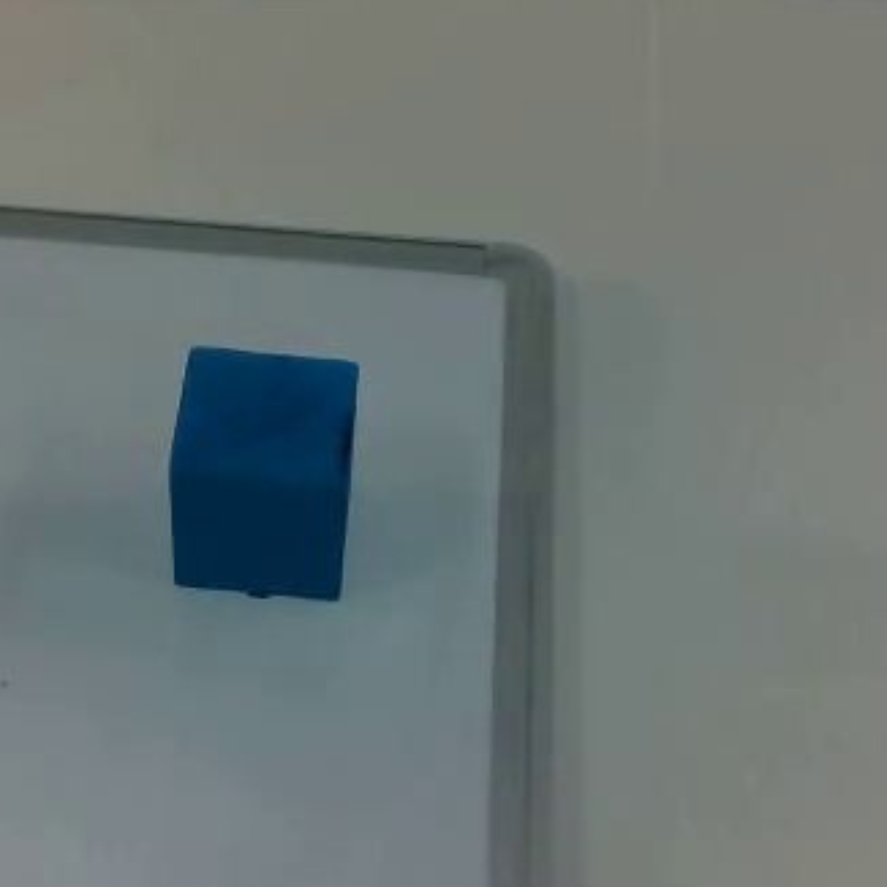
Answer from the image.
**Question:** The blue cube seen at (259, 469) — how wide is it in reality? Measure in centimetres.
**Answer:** 4.8 cm

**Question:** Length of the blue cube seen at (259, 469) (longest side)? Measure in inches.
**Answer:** 2.7 in

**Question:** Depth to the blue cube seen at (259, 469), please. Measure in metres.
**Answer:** 0.442 m

